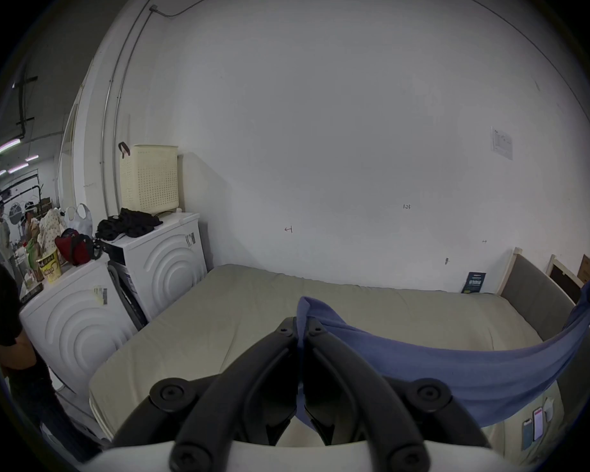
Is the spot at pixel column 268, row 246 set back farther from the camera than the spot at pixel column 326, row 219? Yep
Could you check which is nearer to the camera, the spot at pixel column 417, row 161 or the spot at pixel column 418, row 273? Should be the spot at pixel column 417, row 161.
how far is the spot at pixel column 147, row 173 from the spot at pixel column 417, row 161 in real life Roughly 1536 mm in a straight line.
